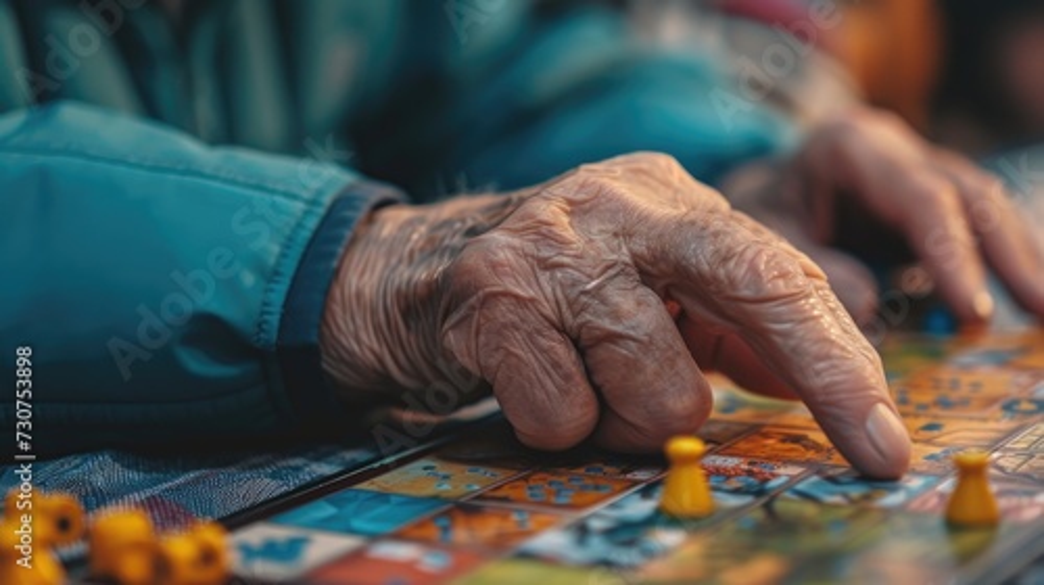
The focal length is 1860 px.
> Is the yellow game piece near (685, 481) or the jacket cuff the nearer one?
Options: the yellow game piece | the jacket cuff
the yellow game piece
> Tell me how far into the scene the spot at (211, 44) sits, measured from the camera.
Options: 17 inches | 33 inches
33 inches
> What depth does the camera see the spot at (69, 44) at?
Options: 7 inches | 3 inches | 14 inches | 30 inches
30 inches
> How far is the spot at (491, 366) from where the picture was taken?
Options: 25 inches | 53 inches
25 inches
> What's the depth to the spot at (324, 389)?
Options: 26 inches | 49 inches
26 inches
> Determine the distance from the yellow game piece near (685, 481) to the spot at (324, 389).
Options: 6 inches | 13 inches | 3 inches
6 inches
